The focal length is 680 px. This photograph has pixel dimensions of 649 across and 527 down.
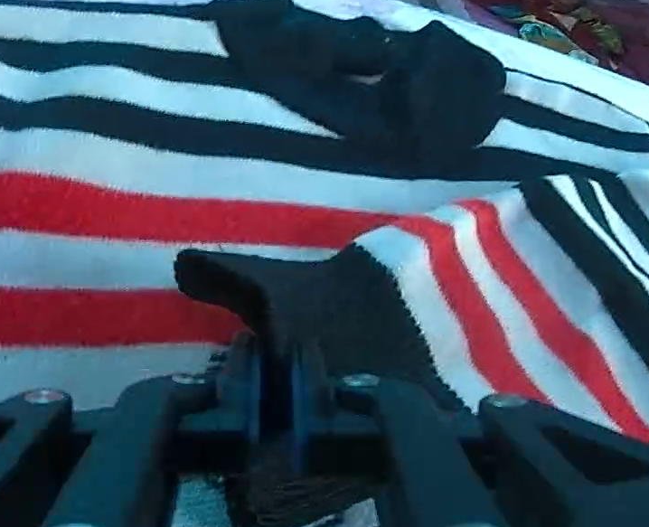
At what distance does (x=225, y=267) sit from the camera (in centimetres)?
16.2

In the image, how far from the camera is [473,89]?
0.309 metres

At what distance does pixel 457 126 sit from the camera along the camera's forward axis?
28.8 centimetres

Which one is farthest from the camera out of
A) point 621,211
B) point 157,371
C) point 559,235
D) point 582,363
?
point 621,211

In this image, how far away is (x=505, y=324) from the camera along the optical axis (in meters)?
0.207

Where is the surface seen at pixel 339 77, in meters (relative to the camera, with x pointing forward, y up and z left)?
(0.278, 0.079, -0.007)

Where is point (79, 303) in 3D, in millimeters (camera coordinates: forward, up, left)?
(162, -11, 61)

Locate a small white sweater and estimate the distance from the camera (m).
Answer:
(78, 154), 0.190 m

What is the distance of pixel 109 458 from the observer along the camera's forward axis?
7.9 centimetres

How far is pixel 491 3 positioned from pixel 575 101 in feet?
2.910

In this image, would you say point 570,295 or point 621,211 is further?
point 621,211

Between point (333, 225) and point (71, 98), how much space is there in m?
0.096

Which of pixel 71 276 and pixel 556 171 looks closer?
pixel 71 276

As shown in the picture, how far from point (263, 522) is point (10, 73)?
0.537ft

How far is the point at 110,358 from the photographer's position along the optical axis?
15.6 centimetres

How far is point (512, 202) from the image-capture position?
0.245 meters

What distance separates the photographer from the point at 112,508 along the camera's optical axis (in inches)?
2.69

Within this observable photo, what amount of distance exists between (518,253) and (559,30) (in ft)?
3.469
